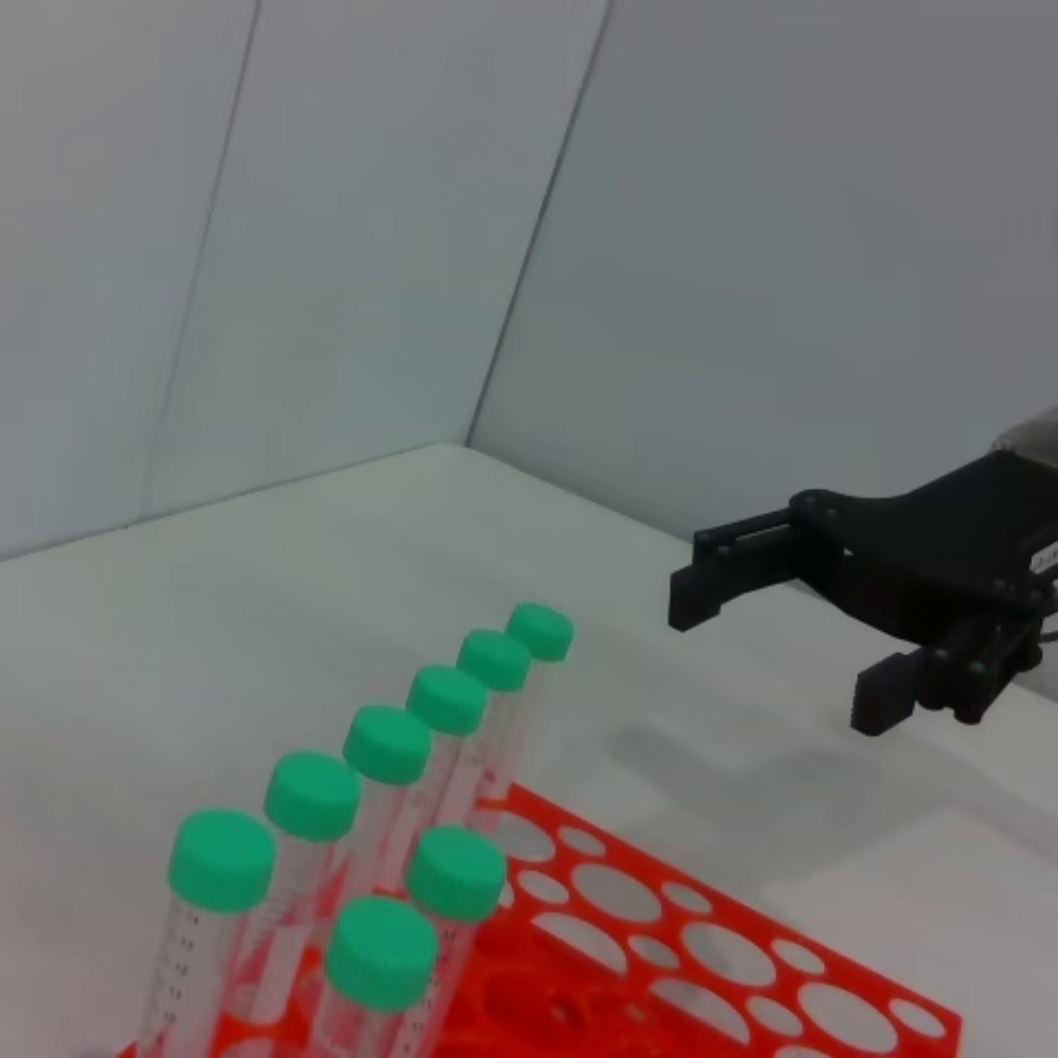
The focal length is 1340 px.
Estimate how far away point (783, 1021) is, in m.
0.393
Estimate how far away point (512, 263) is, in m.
0.973
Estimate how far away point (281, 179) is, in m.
0.687
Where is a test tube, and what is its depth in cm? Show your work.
Location: (380, 959)
Opposite edges: (324, 972), (421, 993)
Size in pixels = √((421 - 324)² + (993 - 972)²) = 99 px
Real size ≈ 1.9 cm
Distance from the camera = focal length × real size / size in pixels = 1340 × 1.9 / 99 = 25.7 cm
